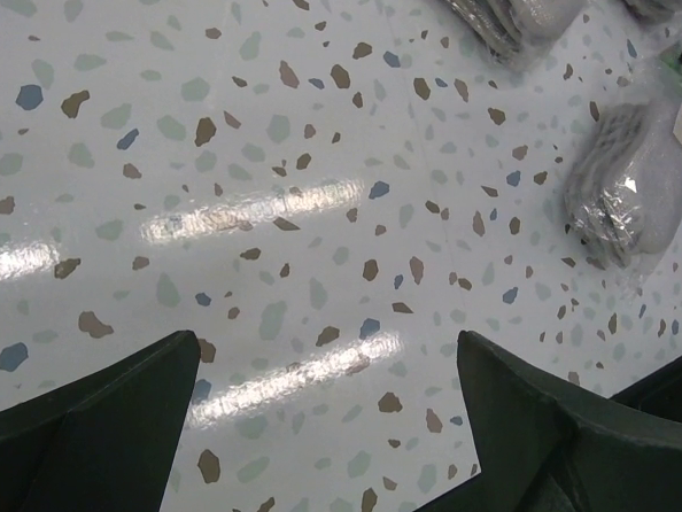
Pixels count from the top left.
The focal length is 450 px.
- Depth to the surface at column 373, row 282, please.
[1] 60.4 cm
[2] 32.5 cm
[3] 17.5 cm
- [2]
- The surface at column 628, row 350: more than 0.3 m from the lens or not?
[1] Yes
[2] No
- [1]
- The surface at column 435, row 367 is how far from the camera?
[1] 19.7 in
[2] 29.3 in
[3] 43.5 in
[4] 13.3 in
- [4]
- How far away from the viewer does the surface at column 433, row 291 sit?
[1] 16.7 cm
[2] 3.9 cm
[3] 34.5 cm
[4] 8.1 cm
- [3]
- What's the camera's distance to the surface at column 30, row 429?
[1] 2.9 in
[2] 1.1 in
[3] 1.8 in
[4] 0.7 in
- [1]
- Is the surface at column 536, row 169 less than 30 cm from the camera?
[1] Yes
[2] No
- [2]
